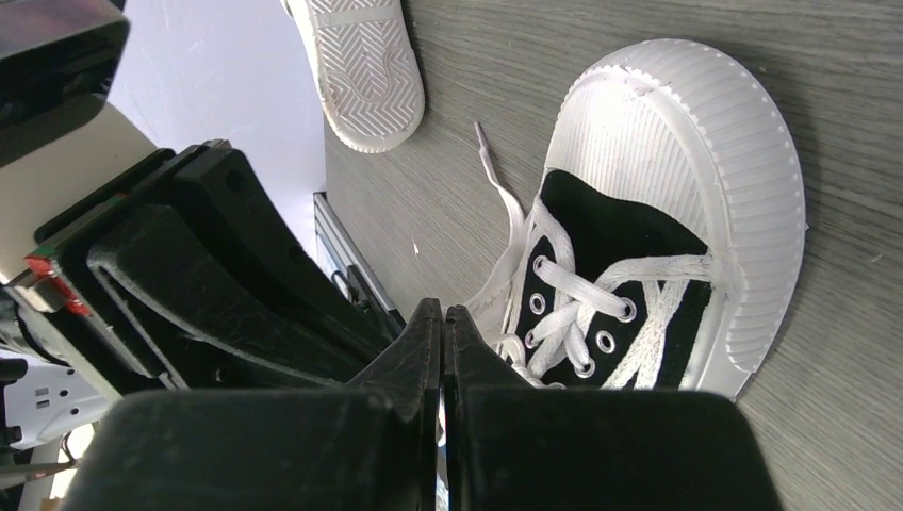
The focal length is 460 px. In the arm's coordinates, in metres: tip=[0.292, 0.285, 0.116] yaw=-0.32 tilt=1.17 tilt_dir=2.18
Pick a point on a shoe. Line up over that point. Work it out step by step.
Shoe: at (635, 293)
Where the gripper would land: (568, 284)
Error right in the image ≈ 0.024 m
Error up in the image ≈ 0.004 m
Image right, in the arm's axes = (cos(yaw), sin(yaw)) = (cos(-0.32), sin(-0.32)) = (0.949, -0.315)
Image up, in the arm's axes = (-sin(yaw), cos(yaw)) = (0.315, 0.949)
Move = error right × image right + error up × image up = 0.024 × (0.949, -0.315) + 0.004 × (0.315, 0.949) = (0.024, -0.004) m
Target = tip + move = (0.292, 0.285) + (0.024, -0.004) = (0.316, 0.281) m
Length of the move = √(0.024² + (-0.004)²) = 0.024 m
Already lined up (within 0.02 m)? 0.024 ≥ 0.02, so no
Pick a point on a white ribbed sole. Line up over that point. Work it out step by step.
White ribbed sole: at (688, 80)
Where the gripper would land: (568, 284)
Error right in the image ≈ 0.028 m
Error up in the image ≈ 0.071 m
Image right, in the arm's axes = (cos(yaw), sin(yaw)) = (cos(-0.32), sin(-0.32)) = (0.949, -0.315)
Image up, in the arm's axes = (-sin(yaw), cos(yaw)) = (0.315, 0.949)
Move = error right × image right + error up × image up = 0.028 × (0.949, -0.315) + 0.071 × (0.315, 0.949) = (0.049, 0.059) m
Target = tip + move = (0.292, 0.285) + (0.049, 0.059) = (0.341, 0.344) m
Length of the move = √(0.049² + 0.059²) = 0.077 m
Already lined up (within 0.02 m)? 0.077 ≥ 0.02, so no
